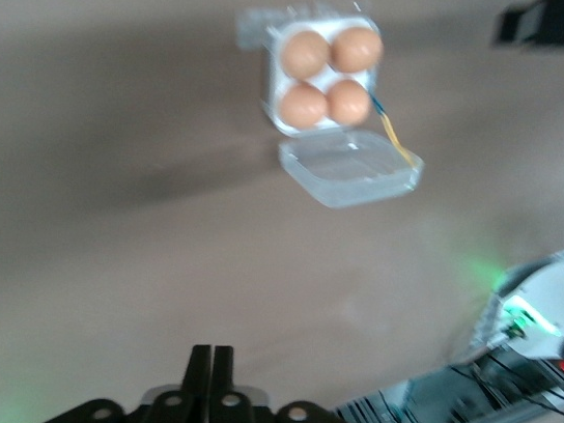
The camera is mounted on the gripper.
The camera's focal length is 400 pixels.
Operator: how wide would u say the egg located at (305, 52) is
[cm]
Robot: 4.3
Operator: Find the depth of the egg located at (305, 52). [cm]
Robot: 34.5
